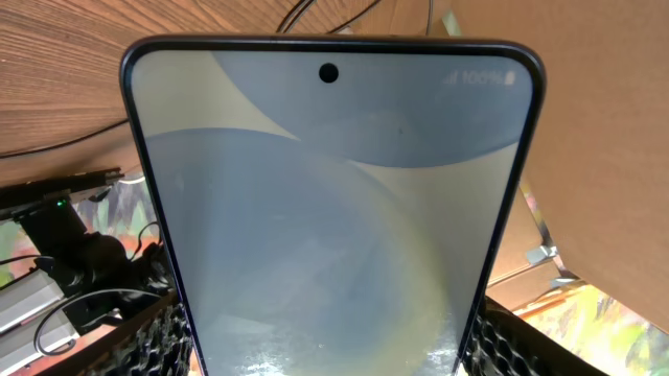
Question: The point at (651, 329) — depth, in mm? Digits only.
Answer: 1033

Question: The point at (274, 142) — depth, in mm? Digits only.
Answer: 65

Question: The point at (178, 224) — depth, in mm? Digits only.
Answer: 73

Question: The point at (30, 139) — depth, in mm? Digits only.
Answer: 346

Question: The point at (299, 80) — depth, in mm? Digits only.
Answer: 59

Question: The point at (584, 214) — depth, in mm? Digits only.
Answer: 711

